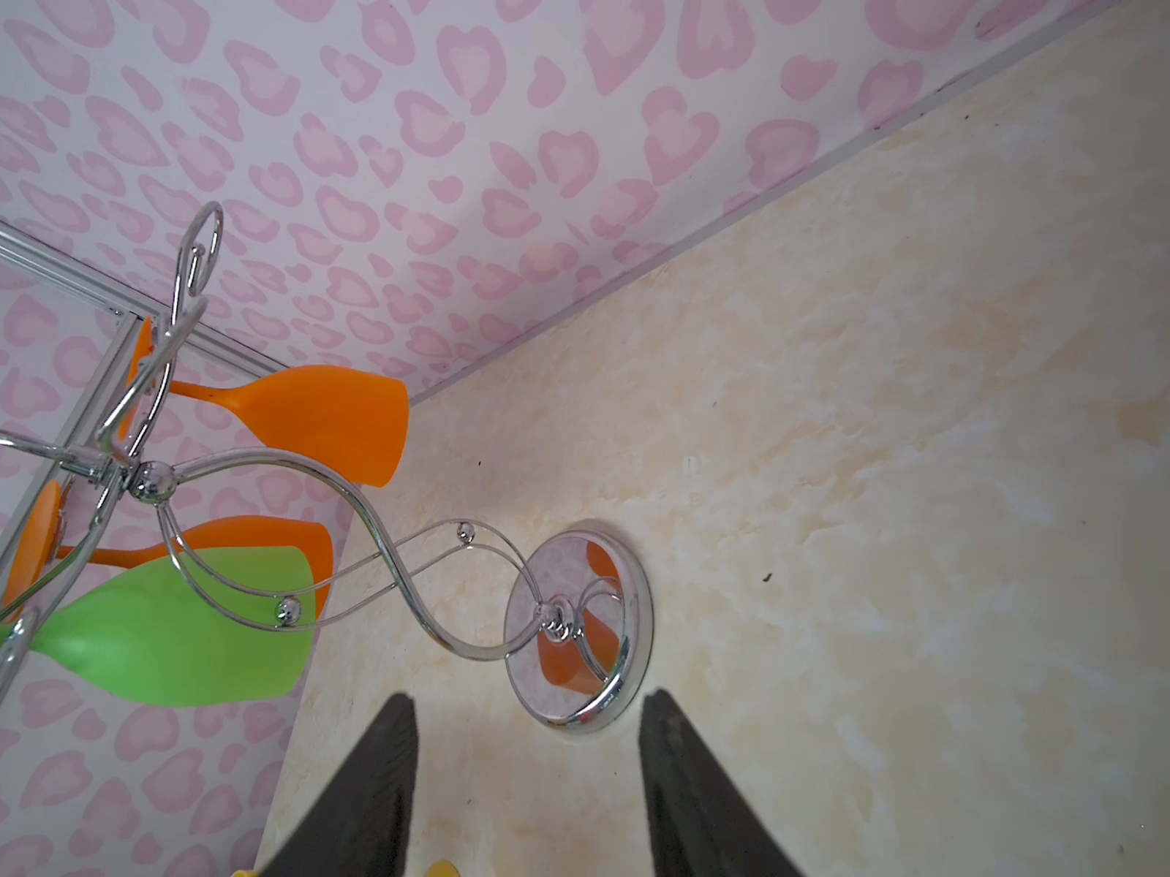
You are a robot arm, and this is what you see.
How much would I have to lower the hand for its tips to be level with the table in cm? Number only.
24.9

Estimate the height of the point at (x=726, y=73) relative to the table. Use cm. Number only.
9.4

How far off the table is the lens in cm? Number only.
32.1

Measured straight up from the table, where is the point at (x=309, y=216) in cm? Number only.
27.1

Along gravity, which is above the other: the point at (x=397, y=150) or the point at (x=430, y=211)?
point at (x=397, y=150)

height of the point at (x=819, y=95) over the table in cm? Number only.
3.3

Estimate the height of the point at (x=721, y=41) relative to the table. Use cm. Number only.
11.5

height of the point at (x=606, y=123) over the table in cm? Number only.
12.6

